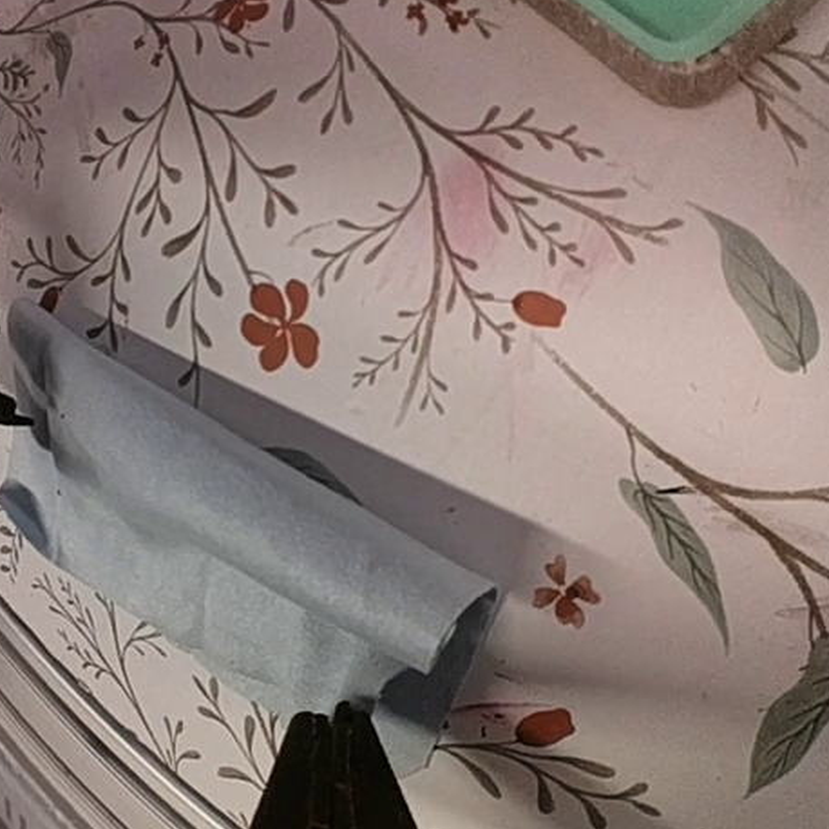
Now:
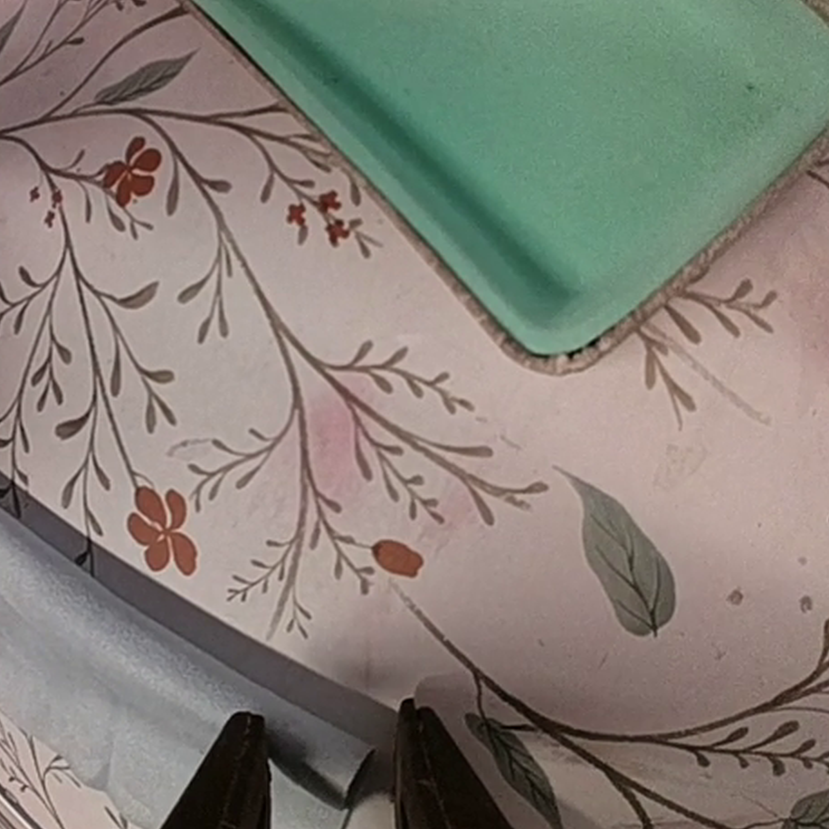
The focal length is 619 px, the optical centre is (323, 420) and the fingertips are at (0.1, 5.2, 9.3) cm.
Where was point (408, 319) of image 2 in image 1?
[532, 85]
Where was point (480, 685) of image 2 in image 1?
[633, 442]
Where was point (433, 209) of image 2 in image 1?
out of view
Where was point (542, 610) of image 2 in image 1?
[691, 350]
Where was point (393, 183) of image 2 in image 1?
out of view
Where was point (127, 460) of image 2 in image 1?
[243, 261]
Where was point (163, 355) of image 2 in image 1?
[284, 152]
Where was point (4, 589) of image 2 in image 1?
[89, 440]
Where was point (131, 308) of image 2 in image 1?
[247, 117]
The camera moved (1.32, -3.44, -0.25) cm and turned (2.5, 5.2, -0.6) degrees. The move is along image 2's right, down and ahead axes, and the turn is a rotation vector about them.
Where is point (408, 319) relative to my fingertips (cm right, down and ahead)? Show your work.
In image 1: (532, 85)
Lens distortion: too large to triangulate
Depth ≈ 9.3 cm
Right of the camera = (x − centre x) × depth / focal length = (408 − 323) × 9.3 / 619 = 1.3 cm
Down from the camera = (y − centre y) × depth / focal length = (319 − 420) × 9.3 / 619 = -1.5 cm
From the fingertips = (right, down, depth) − fingertips = (1.3, -1.5, 9.3) − (0.1, 5.2, 9.3) = (1.2, -6.7, 0.0) cm
Would closing now pinch that exact spot? no
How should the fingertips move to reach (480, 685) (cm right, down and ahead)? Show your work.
In image 1: (633, 442)
Lens distortion: too large to triangulate
Depth ≈ 8.9 cm
Right of the camera ≈ 2.5 cm
Down from the camera ≈ 4.2 cm
From the fingertips = (right, down, depth) − fingertips = (2.5, 4.2, 8.9) − (0.1, 5.2, 9.3) = (2.4, -1.0, -0.4) cm
Would closing now pinch that exact spot? maybe
